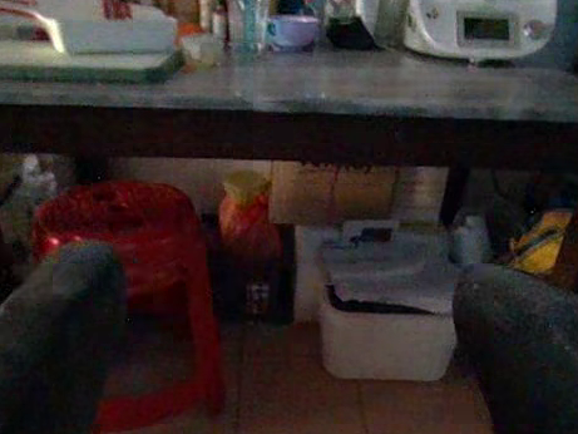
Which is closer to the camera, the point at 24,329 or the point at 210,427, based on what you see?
the point at 24,329

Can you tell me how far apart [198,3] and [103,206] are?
532 mm

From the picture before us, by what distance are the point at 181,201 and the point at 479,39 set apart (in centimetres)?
65.3

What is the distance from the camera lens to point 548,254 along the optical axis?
109.2cm

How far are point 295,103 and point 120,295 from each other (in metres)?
0.593

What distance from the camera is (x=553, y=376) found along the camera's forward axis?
7.2 cm

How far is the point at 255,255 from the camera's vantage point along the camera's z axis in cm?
129.7

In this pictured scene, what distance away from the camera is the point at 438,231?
4.241ft

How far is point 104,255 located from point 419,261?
3.695ft

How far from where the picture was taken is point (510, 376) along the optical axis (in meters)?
0.082

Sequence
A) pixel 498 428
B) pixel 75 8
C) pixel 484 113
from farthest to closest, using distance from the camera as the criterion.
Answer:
pixel 75 8
pixel 484 113
pixel 498 428

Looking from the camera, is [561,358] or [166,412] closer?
[561,358]

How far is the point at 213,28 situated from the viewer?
1.156 m

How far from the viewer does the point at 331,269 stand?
3.723ft

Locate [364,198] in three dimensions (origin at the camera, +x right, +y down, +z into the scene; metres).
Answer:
(0.179, -0.042, 1.241)

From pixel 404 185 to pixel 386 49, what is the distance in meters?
0.315

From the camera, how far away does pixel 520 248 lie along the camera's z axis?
1155mm

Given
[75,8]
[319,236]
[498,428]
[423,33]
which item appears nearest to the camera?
[498,428]

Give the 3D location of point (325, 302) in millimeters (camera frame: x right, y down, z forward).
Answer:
(78, 189, 1109)

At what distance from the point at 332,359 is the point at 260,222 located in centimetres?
37.8

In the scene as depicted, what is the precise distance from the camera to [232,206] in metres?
1.297

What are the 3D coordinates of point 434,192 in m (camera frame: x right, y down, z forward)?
(0.354, -0.058, 1.274)
